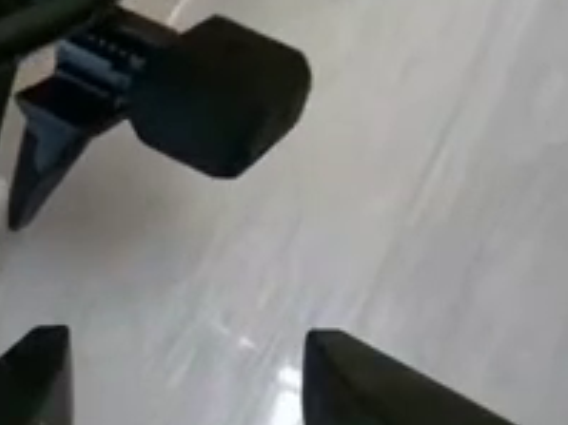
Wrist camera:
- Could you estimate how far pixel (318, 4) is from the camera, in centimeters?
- 43.0 cm
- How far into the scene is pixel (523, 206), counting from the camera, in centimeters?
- 42.7 cm
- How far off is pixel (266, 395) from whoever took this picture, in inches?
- 15.0 in
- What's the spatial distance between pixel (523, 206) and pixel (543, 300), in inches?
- 1.6 in
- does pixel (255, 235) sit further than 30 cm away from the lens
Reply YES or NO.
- YES
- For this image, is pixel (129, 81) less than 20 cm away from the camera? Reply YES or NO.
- NO
